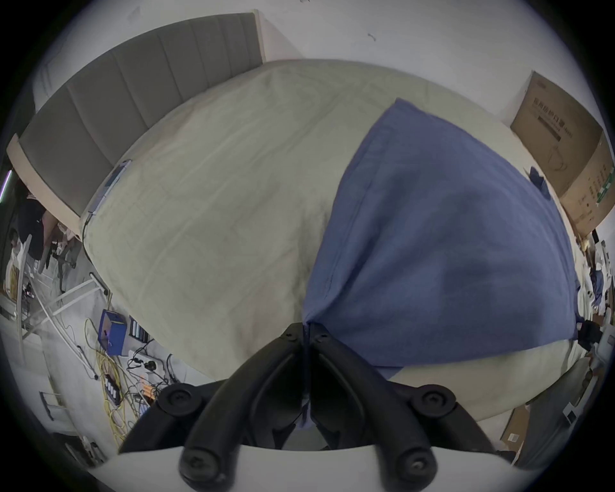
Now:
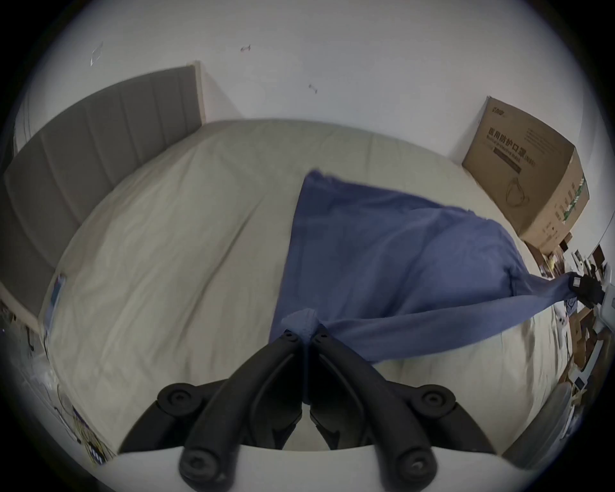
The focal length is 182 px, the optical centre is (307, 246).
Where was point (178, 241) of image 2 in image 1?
[280, 106]
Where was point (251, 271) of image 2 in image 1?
[353, 119]
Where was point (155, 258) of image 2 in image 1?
[257, 114]
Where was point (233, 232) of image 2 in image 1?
[331, 103]
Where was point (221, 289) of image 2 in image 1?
[329, 123]
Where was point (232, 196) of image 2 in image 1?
[322, 89]
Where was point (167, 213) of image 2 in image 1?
[260, 97]
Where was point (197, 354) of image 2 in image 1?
[310, 152]
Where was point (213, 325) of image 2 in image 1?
[325, 138]
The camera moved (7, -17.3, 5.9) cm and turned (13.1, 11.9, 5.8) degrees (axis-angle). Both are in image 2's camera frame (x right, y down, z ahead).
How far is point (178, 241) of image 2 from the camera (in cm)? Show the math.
Same point in image 1: (280, 106)
Lens distortion: too large to triangulate
Depth ≈ 23.6 cm
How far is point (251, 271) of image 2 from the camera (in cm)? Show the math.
Same point in image 1: (353, 119)
Lens distortion: too large to triangulate
Depth ≈ 22.0 cm
